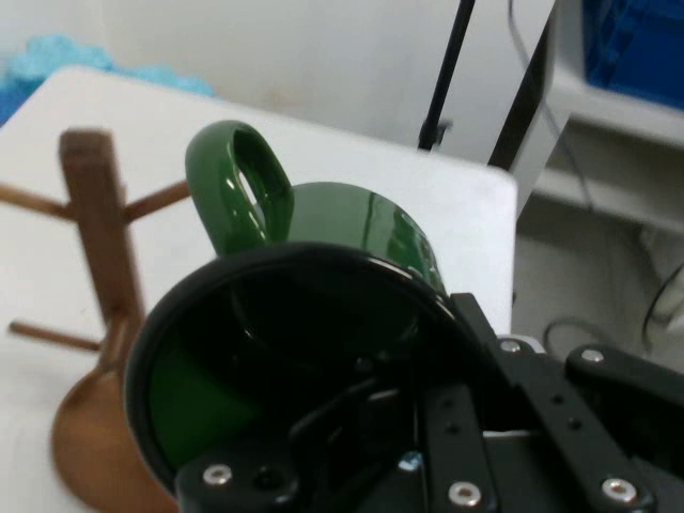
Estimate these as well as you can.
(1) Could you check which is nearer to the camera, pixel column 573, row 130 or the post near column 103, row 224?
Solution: The post near column 103, row 224, it seems.
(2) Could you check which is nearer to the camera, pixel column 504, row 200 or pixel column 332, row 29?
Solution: Pixel column 504, row 200, it seems.
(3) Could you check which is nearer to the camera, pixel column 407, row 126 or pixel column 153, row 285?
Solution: Pixel column 153, row 285, it seems.
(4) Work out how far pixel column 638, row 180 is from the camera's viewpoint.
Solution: The depth is 1.50 meters.
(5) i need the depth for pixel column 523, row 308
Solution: About 1.48 meters from the camera.
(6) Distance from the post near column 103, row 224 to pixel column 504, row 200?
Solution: Best guess: 0.56 meters.
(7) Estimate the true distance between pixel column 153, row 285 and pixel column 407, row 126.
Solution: About 0.81 meters, straight-line.
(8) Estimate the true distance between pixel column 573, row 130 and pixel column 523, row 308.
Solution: Around 0.46 meters, point to point.
